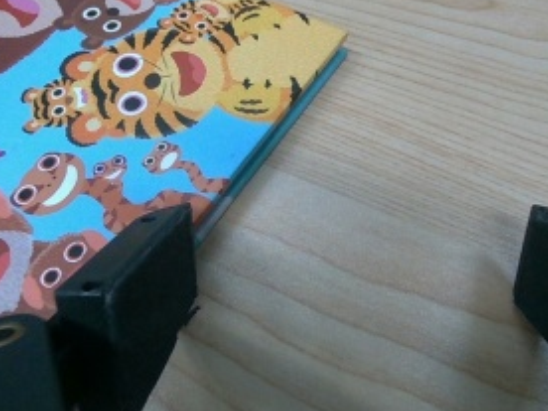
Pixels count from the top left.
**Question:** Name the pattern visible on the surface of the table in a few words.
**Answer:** Wavy wood grain

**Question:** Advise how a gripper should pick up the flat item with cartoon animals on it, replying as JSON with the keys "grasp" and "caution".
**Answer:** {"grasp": "Close the jaws on the top and bottom faces at an exposed edge, then lift gently", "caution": "Avoid bending or scratching the illustrated cover"}

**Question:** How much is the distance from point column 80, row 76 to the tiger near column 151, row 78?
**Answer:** 2.1 centimetres

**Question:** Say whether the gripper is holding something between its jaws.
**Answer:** No, nothing is held.

